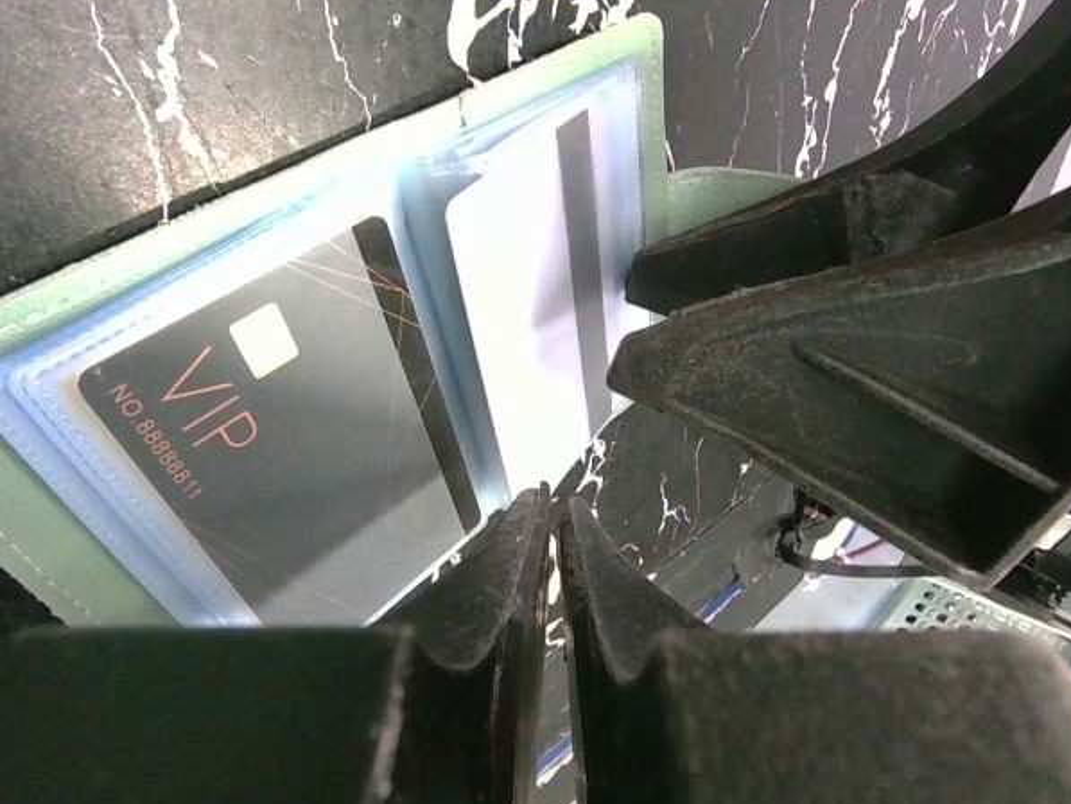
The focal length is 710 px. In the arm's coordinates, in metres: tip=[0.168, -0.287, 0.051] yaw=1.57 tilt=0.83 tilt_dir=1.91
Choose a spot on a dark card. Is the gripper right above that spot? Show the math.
Dark card: at (280, 413)
Spot straight below the gripper: (473, 453)
Error right in the picture ≈ -0.041 m
Error up in the picture ≈ 0.032 m
Picture right, in the arm's axes = (cos(yaw), sin(yaw)) = (cos(1.57), sin(1.57)) = (0.001, 1.000)
Picture up, in the arm's axes = (-sin(yaw), cos(yaw)) = (-1.000, 0.001)
Move = error right * picture right + error up * picture up = -0.041 * (0.001, 1.000) + 0.032 * (-1.000, 0.001) = (-0.032, -0.041) m
Goal = tip + move = (0.168, -0.287) + (-0.032, -0.041) = (0.136, -0.328) m
Distance to move = sqrt((-0.032)^2 + (-0.041)^2) = 0.052 m
Lined up (within 0.02 m)? 0.052 >= 0.02, so no
